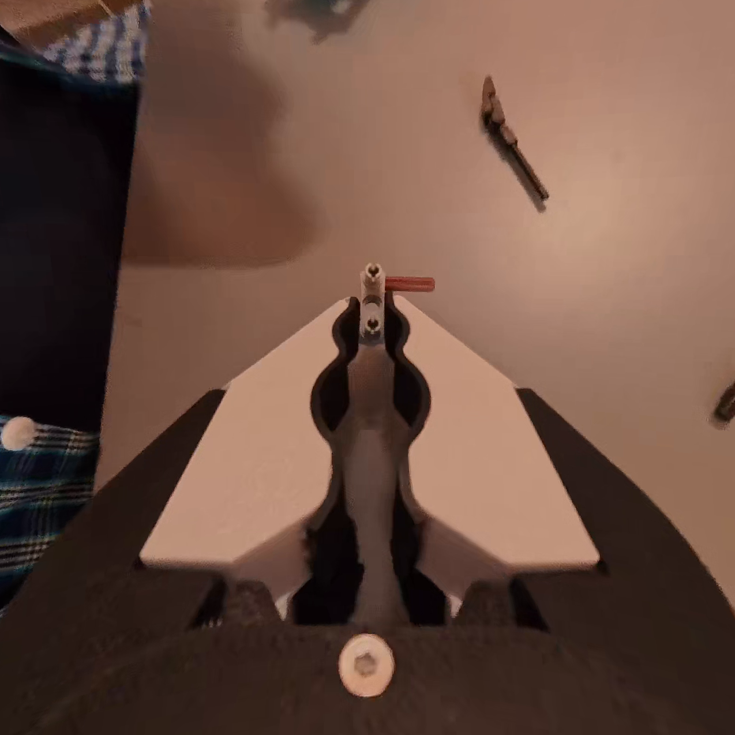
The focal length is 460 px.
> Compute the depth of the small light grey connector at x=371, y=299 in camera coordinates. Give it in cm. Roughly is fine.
Roughly 14 cm.
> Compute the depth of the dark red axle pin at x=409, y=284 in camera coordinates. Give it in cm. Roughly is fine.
Roughly 15 cm.
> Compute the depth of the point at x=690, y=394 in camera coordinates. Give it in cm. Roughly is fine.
Roughly 14 cm.
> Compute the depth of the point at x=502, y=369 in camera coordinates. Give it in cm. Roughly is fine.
Roughly 16 cm.
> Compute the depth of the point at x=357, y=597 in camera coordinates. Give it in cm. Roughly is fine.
Roughly 15 cm.
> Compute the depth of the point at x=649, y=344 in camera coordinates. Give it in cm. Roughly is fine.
Roughly 15 cm.
